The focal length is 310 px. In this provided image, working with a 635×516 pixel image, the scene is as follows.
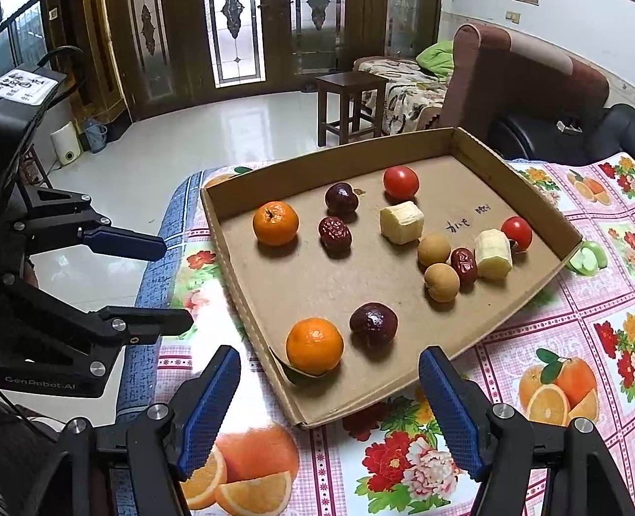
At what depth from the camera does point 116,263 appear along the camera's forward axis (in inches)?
52.39

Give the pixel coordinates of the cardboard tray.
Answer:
[241, 275]

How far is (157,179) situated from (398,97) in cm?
165.0

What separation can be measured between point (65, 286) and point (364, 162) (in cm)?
171.1

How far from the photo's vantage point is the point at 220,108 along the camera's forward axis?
8.577ft

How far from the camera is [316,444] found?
0.16m

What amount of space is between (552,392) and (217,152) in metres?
2.22

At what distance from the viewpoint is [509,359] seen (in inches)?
7.29

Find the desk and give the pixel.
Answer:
[594, 374]

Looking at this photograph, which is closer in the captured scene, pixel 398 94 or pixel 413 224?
pixel 413 224

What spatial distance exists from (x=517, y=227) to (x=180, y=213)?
0.32 meters

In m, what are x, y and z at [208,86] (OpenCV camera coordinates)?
(-1.097, -1.709, 2.572)

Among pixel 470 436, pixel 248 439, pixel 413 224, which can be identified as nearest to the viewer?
pixel 470 436

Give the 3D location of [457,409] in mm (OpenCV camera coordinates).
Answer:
(41, 44, 75)

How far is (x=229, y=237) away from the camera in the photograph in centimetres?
25.9

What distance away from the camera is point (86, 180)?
1.95 metres

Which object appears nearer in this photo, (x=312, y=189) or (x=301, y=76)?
(x=312, y=189)

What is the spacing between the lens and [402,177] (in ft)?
0.87

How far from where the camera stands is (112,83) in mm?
2125
